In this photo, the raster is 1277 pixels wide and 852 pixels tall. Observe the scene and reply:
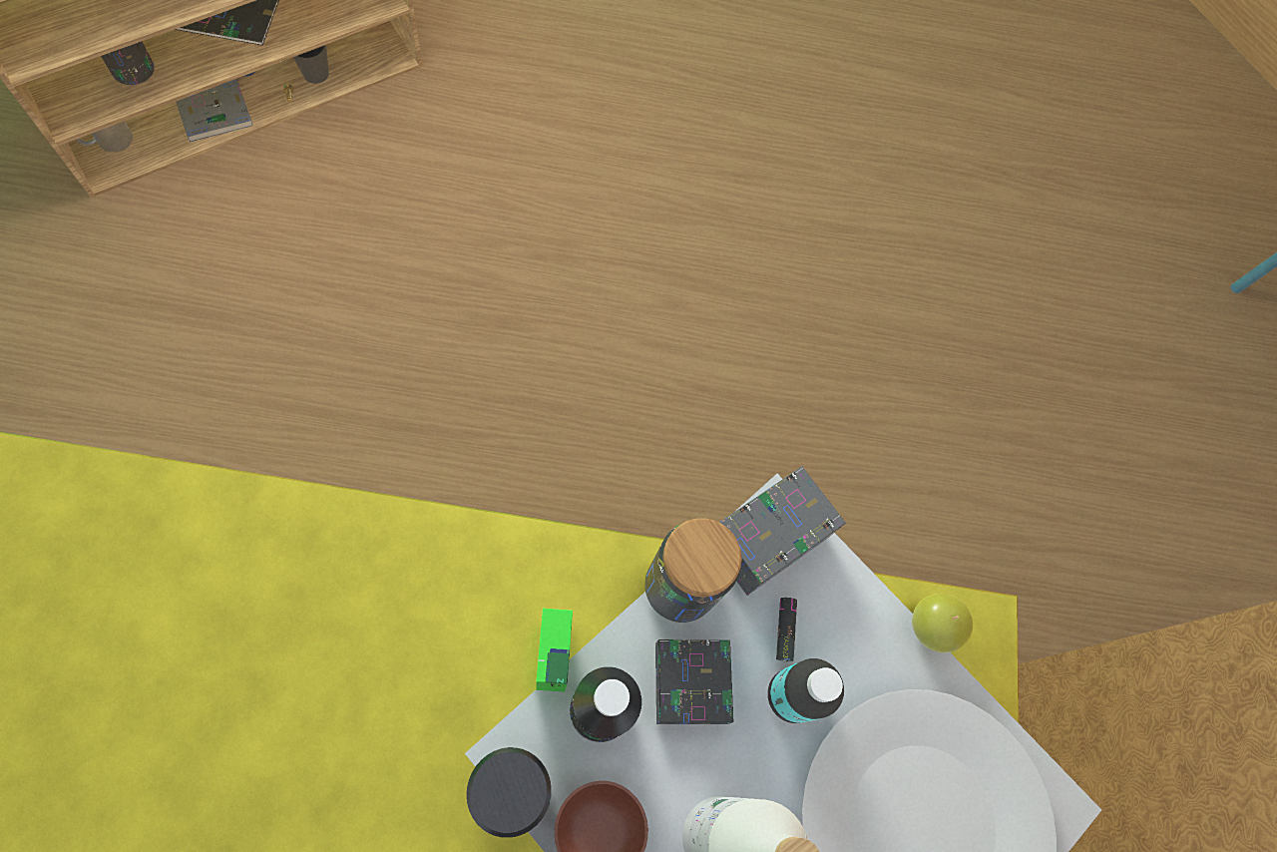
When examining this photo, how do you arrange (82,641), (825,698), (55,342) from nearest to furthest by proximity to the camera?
(825,698), (82,641), (55,342)

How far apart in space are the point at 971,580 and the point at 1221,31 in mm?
1869

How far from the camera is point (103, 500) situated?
979mm

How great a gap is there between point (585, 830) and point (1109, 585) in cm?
157.4

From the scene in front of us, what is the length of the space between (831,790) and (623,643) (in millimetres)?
255

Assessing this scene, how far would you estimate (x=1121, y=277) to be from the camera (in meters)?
2.343

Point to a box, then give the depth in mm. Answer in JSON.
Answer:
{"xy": [693, 681], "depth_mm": 946}

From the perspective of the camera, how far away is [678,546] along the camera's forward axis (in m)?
0.872

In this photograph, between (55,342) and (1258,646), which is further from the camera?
(55,342)

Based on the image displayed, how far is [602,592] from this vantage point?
998 mm

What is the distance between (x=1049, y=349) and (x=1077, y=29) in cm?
104.0

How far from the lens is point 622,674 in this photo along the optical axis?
33.56 inches

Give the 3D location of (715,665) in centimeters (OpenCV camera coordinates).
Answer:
(7.9, 24.5, 95.4)

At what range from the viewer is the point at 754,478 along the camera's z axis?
2051 mm

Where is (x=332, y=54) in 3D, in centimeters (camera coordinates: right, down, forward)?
(-76.1, -92.5, 232.5)

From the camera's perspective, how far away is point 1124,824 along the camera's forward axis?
114.6 centimetres

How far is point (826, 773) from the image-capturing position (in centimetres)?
94.1

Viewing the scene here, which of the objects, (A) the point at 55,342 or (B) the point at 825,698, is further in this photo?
(A) the point at 55,342
